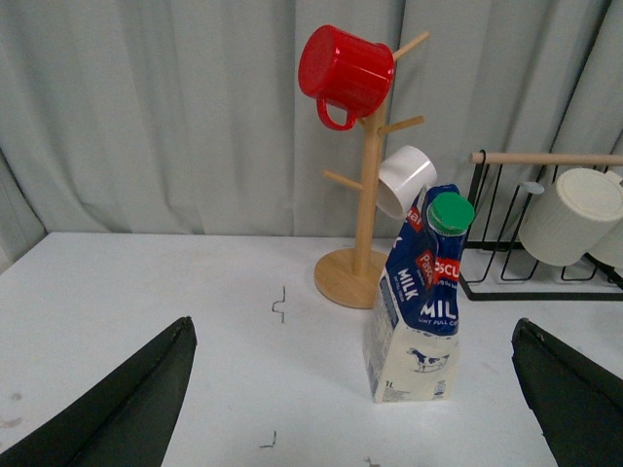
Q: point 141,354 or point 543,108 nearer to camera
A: point 141,354
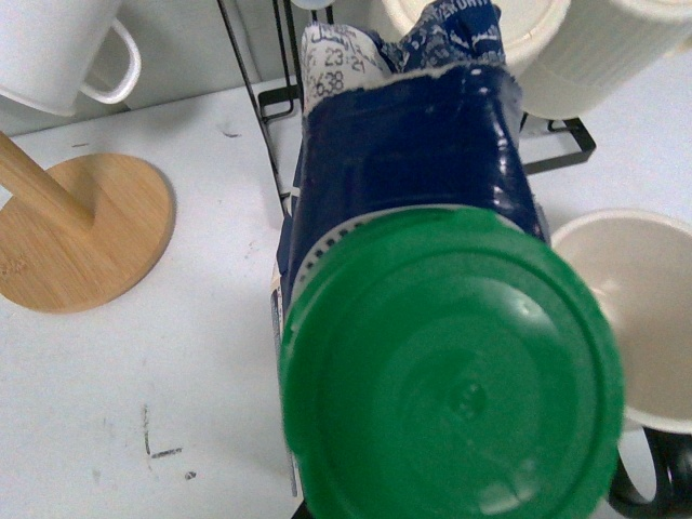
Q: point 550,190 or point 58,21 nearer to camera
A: point 58,21
